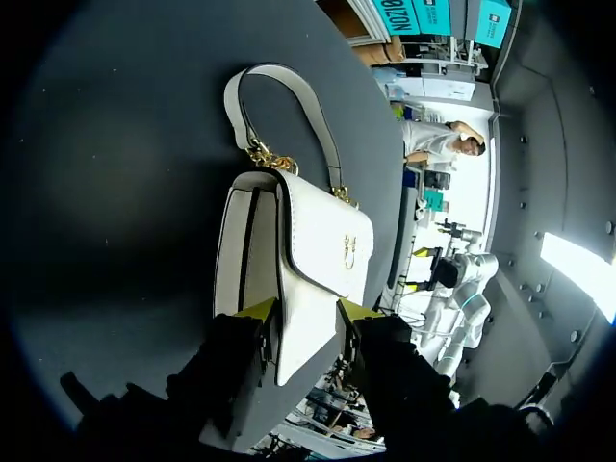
Operator: dist the spot at pixel (223, 307) to the spot at pixel (160, 132)?
[A] 78 millimetres [B] 116 millimetres
Robot: [B]
Operator: How far does the spot at pixel (161, 303) sit from the spot at pixel (382, 164)?
[A] 515 millimetres [B] 328 millimetres
Robot: [A]
Operator: I need to know if the spot at pixel (160, 132) is closer than 50 millimetres to the camera.
[A] No [B] Yes
Robot: [A]
Operator: The spot at pixel (161, 303): less than 51 millimetres from camera?
[A] No [B] Yes
Robot: [A]
Operator: Estimate how far from the lens the spot at pixel (277, 69) is.
[A] 129 millimetres [B] 190 millimetres
Robot: [A]
